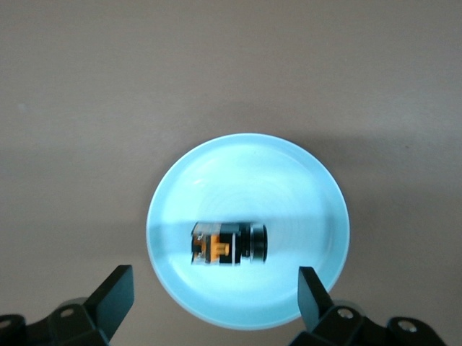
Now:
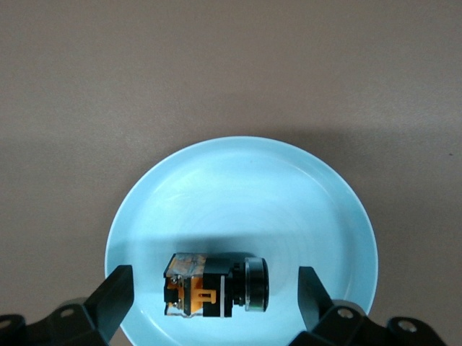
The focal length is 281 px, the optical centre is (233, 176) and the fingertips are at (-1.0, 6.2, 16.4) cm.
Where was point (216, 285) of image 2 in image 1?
[229, 241]
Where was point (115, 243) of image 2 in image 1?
[154, 215]
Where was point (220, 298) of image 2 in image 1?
[232, 251]
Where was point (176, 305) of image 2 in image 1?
[200, 255]
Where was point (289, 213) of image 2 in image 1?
[285, 193]
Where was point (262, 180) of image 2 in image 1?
[264, 167]
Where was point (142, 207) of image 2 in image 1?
[173, 187]
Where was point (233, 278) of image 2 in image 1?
[241, 237]
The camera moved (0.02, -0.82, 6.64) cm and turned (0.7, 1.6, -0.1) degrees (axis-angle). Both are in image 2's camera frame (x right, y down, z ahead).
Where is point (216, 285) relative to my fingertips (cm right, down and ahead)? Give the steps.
Match in image 1: (229, 241)
Lens distortion: small
Corrected for the turn = (229, 241) rotated by (-0.7, -1.6, 0.1) degrees = (221, 245)
Disparity in y = 245 - 285 = -40 px
Pixels from centre = 245 - 176 = 69 px
Depth = (focal length × move down - pixels from centre × move ahead) / disparity = (281 × (-0.82) - 69 × 6.64) / (-40) = (-230.42 - 458.16) / (-40) = -688.58 / (-40) = 17.2 cm
Right of the camera = (x - centre x) × depth / focal length = (216 - 233) × 17.2 / 281 = -1.0 cm
Down from the camera = (y - centre y) × depth / focal length = (285 - 176) × 17.2 / 281 = 6.7 cm
From the fingertips = (right, down, depth) - fingertips = (-1.0, 6.7, 17.2) - (-1.0, 6.2, 16.4) = (0.0, 0.5, 0.8) cm
Between the fingers? maybe
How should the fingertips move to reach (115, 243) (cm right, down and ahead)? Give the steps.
Match in image 1: (154, 215)
Lens distortion: small
Corrected for the turn = (154, 215) rotated by (-0.7, -1.6, 0.1) degrees = (145, 219)
Disparity in x = 145 - 115 = 30 px
Pixels from centre = 145 - 233 = -88 px
Depth = (focal length × move right - pixels from centre × move ahead) / disparity = (281 × 0.02 - (-88) × 6.64) / 30 = (5.62 - (-584.32)) / 30 = 589.94 / 30 = 19.7 cm
Right of the camera = (x - centre x) × depth / focal length = (115 - 233) × 19.7 / 281 = -8.3 cm
Down from the camera = (y - centre y) × depth / focal length = (243 - 176) × 19.7 / 281 = 4.7 cm
From the fingertips = (right, down, depth) - fingertips = (-8.3, 4.7, 19.7) - (-1.0, 6.2, 16.4) = (-7.3, -1.5, 3.3) cm
Between the fingers? no
